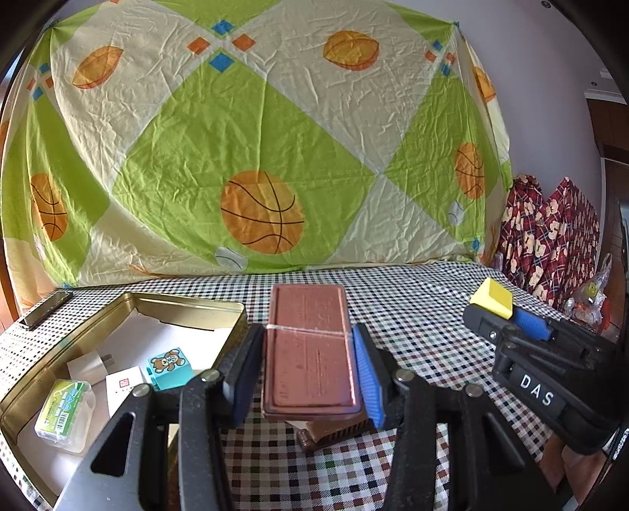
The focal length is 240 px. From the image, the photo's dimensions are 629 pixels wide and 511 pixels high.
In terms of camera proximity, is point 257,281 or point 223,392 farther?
point 257,281

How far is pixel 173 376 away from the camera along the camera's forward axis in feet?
0.569

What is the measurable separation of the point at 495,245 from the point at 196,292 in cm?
88.2

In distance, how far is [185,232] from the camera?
407mm

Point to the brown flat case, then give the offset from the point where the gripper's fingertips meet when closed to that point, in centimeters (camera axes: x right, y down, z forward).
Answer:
(309, 346), offset (0.1, 0.1, -2.4)

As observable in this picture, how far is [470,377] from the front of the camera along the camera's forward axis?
20.4 cm

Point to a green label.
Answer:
[63,409]

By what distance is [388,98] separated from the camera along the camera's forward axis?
1.316 feet

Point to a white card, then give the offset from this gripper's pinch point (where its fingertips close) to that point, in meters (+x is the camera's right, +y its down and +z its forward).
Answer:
(123, 387), offset (-0.160, 0.069, 0.014)

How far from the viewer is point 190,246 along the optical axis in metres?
0.426

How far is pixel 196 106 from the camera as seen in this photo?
0.322 m

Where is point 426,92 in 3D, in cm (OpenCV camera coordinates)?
(28.7, -42.7, 41.0)

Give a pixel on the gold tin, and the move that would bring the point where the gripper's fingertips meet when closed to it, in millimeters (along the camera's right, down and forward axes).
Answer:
[197, 311], offset (-138, 18, 147)

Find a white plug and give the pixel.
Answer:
(91, 364)

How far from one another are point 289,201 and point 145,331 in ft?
1.061

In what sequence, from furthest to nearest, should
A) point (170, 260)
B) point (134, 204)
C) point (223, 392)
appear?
point (170, 260) → point (134, 204) → point (223, 392)

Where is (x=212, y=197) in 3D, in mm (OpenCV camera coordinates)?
(-168, -127, 390)

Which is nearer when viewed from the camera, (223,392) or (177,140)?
(223,392)

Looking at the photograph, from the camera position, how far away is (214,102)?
1.079 ft

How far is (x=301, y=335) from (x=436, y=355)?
8.75 inches

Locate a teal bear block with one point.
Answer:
[170,368]

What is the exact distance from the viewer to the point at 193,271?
0.454 meters

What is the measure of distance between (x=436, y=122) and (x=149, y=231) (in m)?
0.682
